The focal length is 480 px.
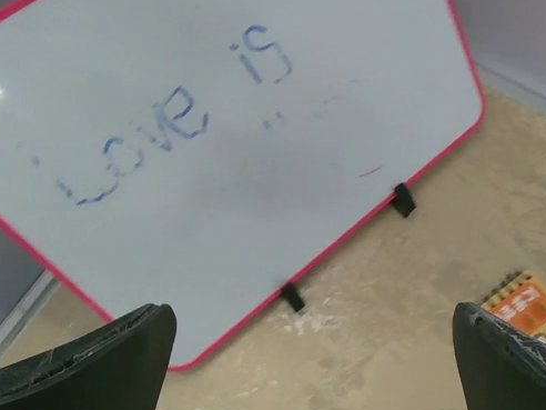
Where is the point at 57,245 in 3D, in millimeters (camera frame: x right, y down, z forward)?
(-158, 30, 375)

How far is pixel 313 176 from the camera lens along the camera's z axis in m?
0.438

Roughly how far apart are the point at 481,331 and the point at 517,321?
381 millimetres

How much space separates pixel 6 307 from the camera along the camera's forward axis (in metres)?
0.509

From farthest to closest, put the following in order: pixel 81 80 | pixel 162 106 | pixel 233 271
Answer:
pixel 233 271
pixel 162 106
pixel 81 80

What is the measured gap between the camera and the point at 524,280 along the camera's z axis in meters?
0.452

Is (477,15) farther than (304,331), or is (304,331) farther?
(477,15)

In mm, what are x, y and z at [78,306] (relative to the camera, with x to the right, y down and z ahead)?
(-192, 101, 497)

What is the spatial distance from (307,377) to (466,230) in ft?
0.740

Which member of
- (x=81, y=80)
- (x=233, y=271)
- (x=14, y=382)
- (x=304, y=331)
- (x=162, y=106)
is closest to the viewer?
(x=14, y=382)

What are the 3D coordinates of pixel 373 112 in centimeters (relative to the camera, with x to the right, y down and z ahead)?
(9.5, -8.6, 44.2)

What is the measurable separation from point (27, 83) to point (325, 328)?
0.318 m

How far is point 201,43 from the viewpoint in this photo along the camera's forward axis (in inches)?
14.76

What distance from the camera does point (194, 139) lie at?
1.286ft

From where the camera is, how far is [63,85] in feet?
1.147

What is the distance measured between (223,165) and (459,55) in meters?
0.257

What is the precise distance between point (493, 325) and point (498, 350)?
11 millimetres

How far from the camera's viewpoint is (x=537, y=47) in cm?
50.1

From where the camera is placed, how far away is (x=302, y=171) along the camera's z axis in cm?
43.3

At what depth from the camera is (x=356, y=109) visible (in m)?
0.436

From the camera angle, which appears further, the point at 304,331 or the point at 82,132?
the point at 304,331

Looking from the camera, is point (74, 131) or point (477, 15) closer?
point (74, 131)

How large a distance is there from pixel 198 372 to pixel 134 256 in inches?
5.52
